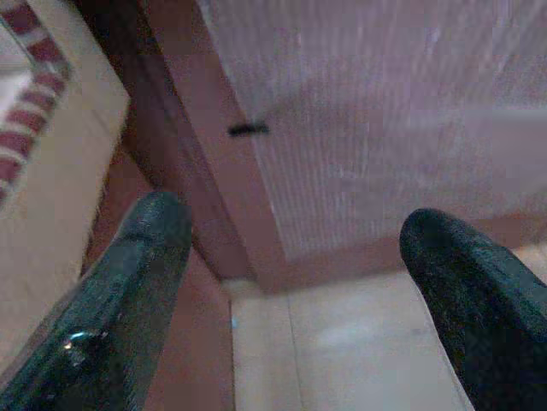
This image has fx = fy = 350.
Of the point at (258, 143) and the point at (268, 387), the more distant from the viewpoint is the point at (268, 387).
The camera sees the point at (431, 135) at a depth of 17.5 inches.
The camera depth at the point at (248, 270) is 29.3 inches.
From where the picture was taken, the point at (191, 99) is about 15.0 inches away.
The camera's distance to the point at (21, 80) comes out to 9.1 inches.
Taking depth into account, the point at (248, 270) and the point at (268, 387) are 9.6 inches apart.
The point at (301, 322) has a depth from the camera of 30.5 inches.
